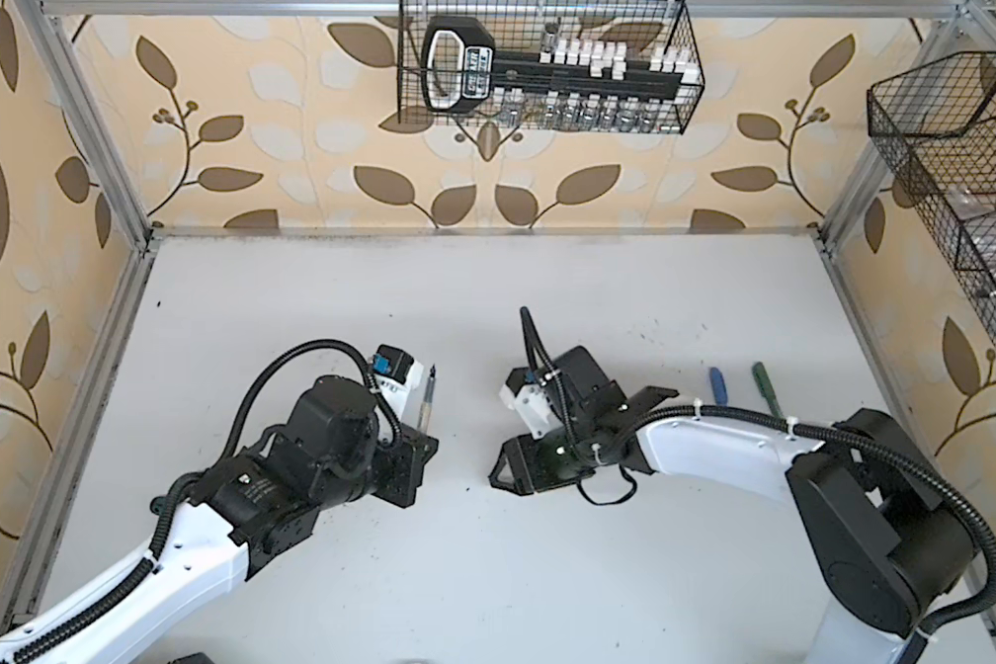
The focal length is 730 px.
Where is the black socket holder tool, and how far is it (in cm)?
(461, 70), 85.3 cm
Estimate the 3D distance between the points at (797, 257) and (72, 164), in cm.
114.9
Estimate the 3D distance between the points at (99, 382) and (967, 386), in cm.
121.2
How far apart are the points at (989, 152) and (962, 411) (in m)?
0.34
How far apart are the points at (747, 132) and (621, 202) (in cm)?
21.6
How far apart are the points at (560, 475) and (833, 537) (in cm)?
35.7
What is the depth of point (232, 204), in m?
1.21
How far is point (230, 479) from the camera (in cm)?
56.9
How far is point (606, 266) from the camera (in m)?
1.20
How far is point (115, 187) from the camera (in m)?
1.18
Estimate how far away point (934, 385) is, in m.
1.01
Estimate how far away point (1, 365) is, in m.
0.90
